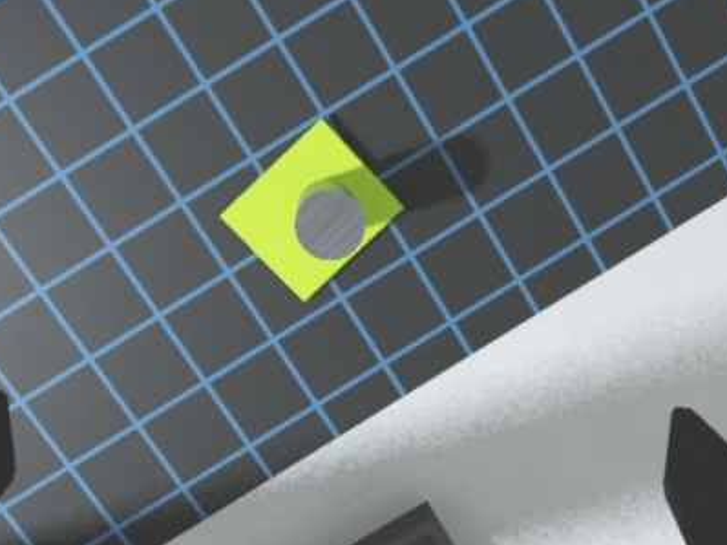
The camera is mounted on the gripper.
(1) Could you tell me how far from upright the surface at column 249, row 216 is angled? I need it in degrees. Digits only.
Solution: 90
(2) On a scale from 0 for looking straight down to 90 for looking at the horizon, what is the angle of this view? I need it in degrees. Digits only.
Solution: 9
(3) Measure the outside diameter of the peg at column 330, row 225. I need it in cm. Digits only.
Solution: 2.6
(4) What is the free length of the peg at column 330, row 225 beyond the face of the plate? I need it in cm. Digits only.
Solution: 6.9
